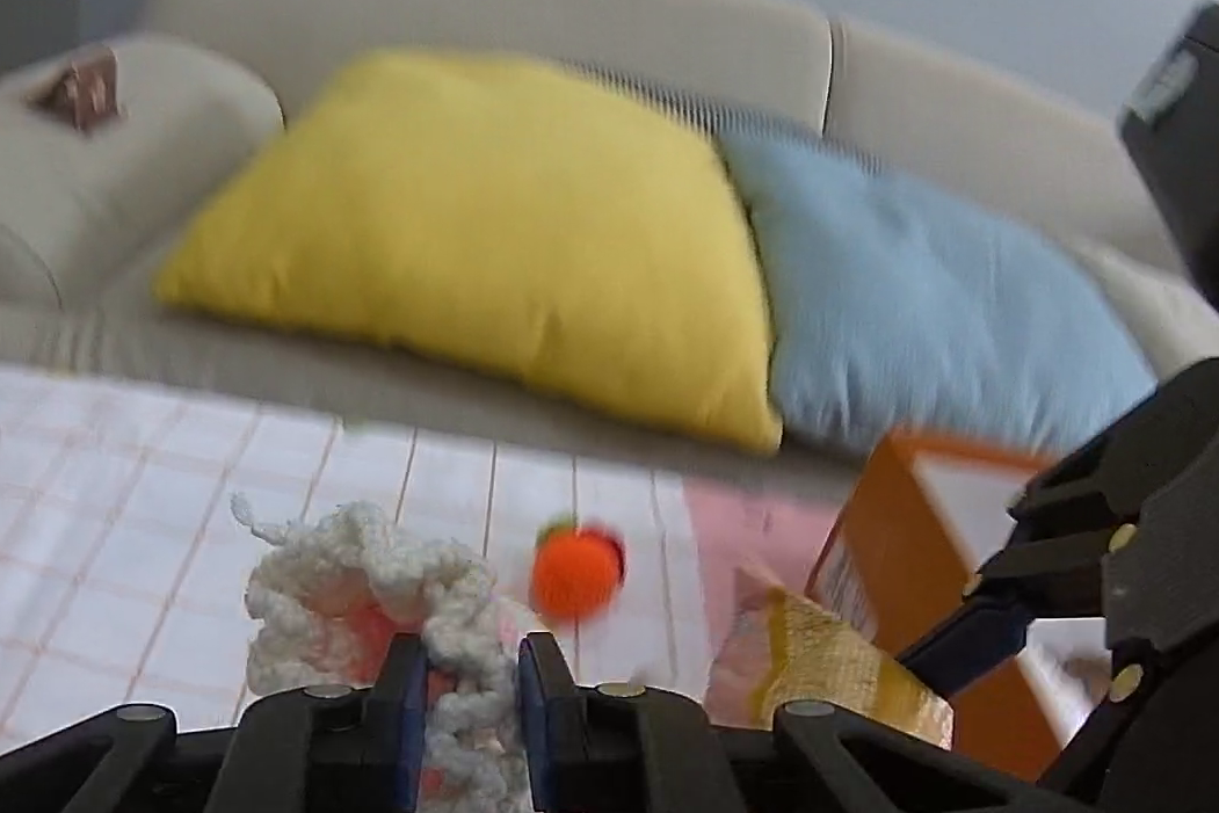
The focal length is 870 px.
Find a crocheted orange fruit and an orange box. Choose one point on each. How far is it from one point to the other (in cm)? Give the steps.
Crocheted orange fruit: pixel (579, 566), depth ≈ 40.4 cm
Orange box: pixel (927, 514), depth ≈ 34.1 cm
Offset in the image plane ≈ 15.0 cm
Depth offset = 40.4 − 34.1 = 6.3 cm
Total distance = √(offset in the image plane² + depth offset²) = √(15.0² + 6.3²) = 16.3 cm
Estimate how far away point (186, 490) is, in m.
0.445
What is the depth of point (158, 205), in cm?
75.0
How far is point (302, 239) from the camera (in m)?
0.552
